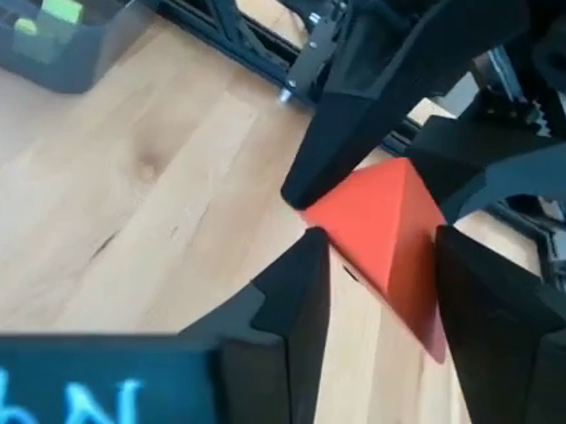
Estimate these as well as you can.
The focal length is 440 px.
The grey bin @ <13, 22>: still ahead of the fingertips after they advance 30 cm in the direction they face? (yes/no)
No.
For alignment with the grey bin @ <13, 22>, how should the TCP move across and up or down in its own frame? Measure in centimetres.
Left by 24.9 cm, up by 5.6 cm.
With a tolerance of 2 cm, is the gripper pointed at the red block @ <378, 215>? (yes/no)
Yes.
